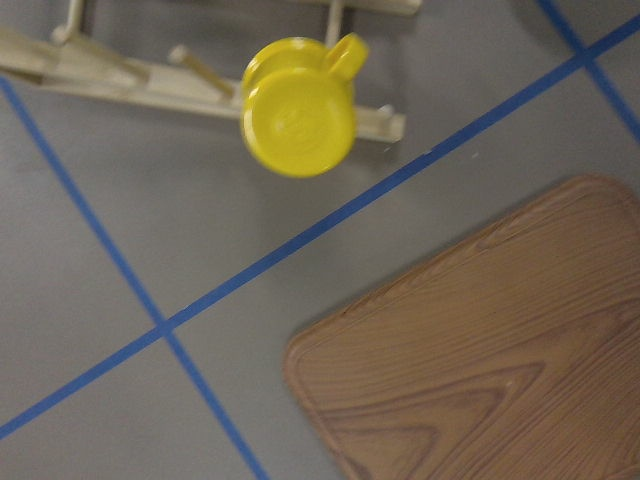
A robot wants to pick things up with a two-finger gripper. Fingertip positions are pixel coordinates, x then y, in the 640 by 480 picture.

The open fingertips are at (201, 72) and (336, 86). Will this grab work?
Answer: No

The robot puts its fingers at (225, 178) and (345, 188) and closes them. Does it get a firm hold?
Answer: No

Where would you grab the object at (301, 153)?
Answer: [[234, 99], [369, 115]]

